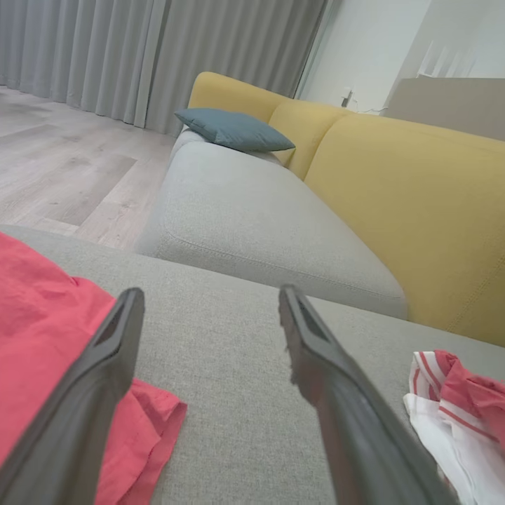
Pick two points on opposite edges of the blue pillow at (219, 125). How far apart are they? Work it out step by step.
Actual size: about 64.0 cm
Endpoints: (175, 114), (293, 146)
Size in pixels = sqrt((293 - 175)^2 + (146 - 114)^2) = 122 px
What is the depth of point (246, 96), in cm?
262.4
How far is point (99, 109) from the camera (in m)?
3.388
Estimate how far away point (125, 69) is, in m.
3.244
